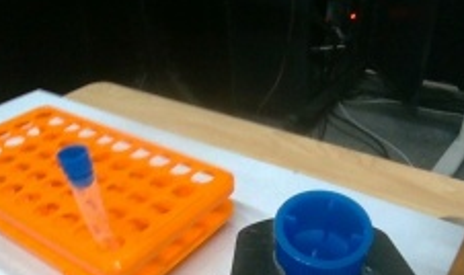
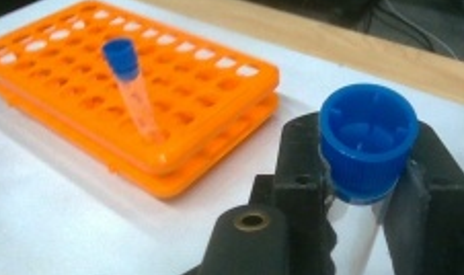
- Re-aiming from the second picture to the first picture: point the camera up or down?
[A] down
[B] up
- [B]
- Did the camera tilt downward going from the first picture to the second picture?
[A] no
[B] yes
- [B]
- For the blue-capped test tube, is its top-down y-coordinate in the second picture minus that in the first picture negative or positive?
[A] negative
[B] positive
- [A]
